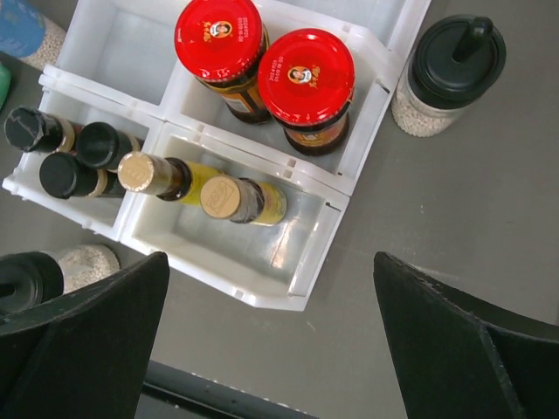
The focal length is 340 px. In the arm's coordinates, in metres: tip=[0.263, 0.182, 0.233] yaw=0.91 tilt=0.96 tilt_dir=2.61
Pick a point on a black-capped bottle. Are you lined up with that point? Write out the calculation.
Black-capped bottle: at (31, 130)
Going straight down, the gripper lands at: (307, 248)
Offset right in the picture ≈ -0.236 m
Offset up in the picture ≈ 0.102 m
Picture right, in the arm's axes = (cos(yaw), sin(yaw)) = (cos(0.91), sin(0.91)) = (0.614, 0.790)
Picture up, in the arm's axes = (-sin(yaw), cos(yaw)) = (-0.790, 0.614)
Move = offset right × picture right + offset up × picture up = -0.236 × (0.614, 0.790) + 0.102 × (-0.790, 0.614) = (-0.225, -0.124) m
Goal = tip + move = (0.263, 0.182) + (-0.225, -0.124) = (0.038, 0.058) m
Length of the move = √((-0.225)² + (-0.124)²) = 0.257 m
Lined up (within 0.02 m)? 0.257 ≥ 0.02, so no
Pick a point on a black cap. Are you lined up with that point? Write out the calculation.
Black cap: at (458, 58)
Going straight down, the gripper lands at: (307, 248)
Offset right in the picture ≈ 0.112 m
Offset up in the picture ≈ 0.136 m
Picture right, in the arm's axes = (cos(yaw), sin(yaw)) = (cos(0.91), sin(0.91)) = (0.614, 0.790)
Picture up, in the arm's axes = (-sin(yaw), cos(yaw)) = (-0.790, 0.614)
Move = offset right × picture right + offset up × picture up = 0.112 × (0.614, 0.790) + 0.136 × (-0.790, 0.614) = (-0.039, 0.172) m
Goal = tip + move = (0.263, 0.182) + (-0.039, 0.172) = (0.224, 0.354) m
Length of the move = √((-0.039)² + 0.172²) = 0.176 m
Lined up (within 0.02 m)? 0.176 ≥ 0.02, so no
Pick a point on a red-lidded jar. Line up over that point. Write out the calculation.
Red-lidded jar: at (222, 43)
Going straight down, the gripper lands at: (307, 248)
Offset right in the picture ≈ -0.051 m
Offset up in the picture ≈ 0.145 m
Picture right, in the arm's axes = (cos(yaw), sin(yaw)) = (cos(0.91), sin(0.91)) = (0.614, 0.790)
Picture up, in the arm's axes = (-sin(yaw), cos(yaw)) = (-0.790, 0.614)
Move = offset right × picture right + offset up × picture up = -0.051 × (0.614, 0.790) + 0.145 × (-0.790, 0.614) = (-0.146, 0.049) m
Goal = tip + move = (0.263, 0.182) + (-0.146, 0.049) = (0.117, 0.231) m
Length of the move = √((-0.146)² + 0.049²) = 0.154 m
Lined up to begin with (within 0.02 m)? 0.154 ≥ 0.02, so no
